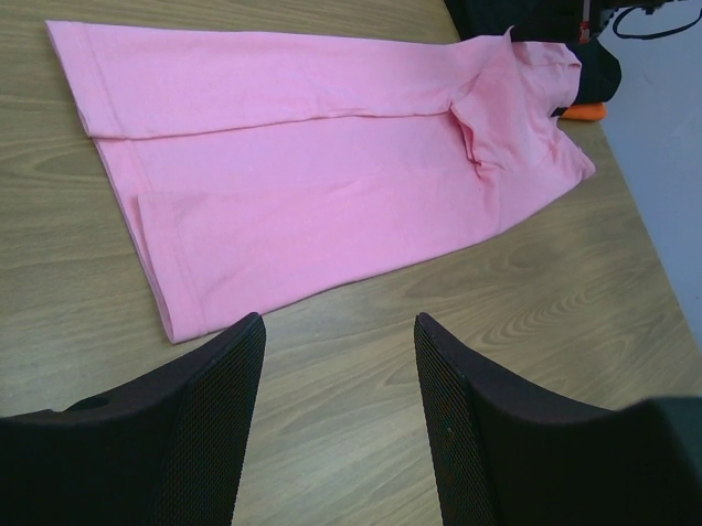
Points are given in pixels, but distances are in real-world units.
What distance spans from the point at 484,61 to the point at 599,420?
23.13 inches

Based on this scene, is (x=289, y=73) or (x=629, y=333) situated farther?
(x=629, y=333)

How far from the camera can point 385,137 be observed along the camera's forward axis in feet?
1.47

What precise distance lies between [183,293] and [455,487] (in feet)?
0.81

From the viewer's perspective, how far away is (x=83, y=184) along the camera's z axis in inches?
11.35

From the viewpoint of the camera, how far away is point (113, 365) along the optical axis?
0.866 ft

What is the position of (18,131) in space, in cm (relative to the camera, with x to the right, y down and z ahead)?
(-21.4, -8.4, 27.8)

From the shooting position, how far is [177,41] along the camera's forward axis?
13.96 inches

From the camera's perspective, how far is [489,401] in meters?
0.07

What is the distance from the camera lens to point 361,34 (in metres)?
0.48

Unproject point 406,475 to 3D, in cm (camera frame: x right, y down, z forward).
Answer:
(4.5, 17.1, 34.1)

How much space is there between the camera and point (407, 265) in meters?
0.41

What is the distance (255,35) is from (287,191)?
15.5cm

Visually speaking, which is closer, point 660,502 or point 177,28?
point 660,502

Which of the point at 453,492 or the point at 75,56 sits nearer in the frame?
the point at 453,492

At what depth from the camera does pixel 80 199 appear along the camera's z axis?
28.4 centimetres

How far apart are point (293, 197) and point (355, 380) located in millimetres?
160
